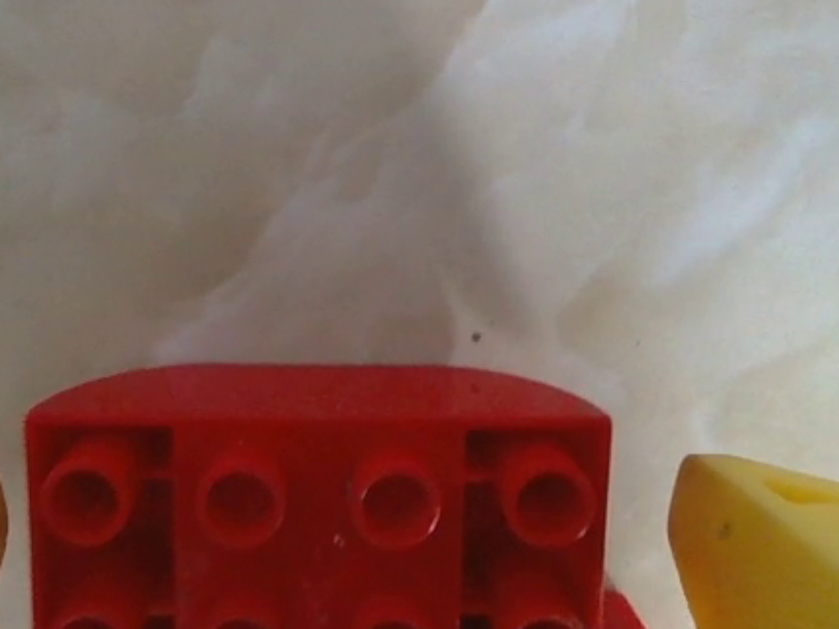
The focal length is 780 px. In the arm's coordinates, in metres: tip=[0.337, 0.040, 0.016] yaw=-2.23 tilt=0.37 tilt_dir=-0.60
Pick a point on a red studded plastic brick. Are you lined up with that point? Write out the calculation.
Red studded plastic brick: pixel (315, 460)
Spot straight below the gripper: (339, 495)
Error right in the image ≈ -0.002 m
Error up in the image ≈ 0.009 m
Image right, in the arm's axes = (cos(yaw), sin(yaw)) = (cos(-2.23), sin(-2.23)) = (-0.612, -0.790)
Image up, in the arm's axes = (-sin(yaw), cos(yaw)) = (0.790, -0.612)
Move = error right · image right + error up · image up = -0.002 · (-0.612, -0.790) + 0.009 · (0.790, -0.612) = (0.008, -0.004) m
Target = tip + move = (0.337, 0.040) + (0.008, -0.004) = (0.345, 0.036) m
Length of the move = √(0.008² + (-0.004)²) = 0.009 m
Lined up (within 0.02 m)? 0.009 < 0.02, so yes
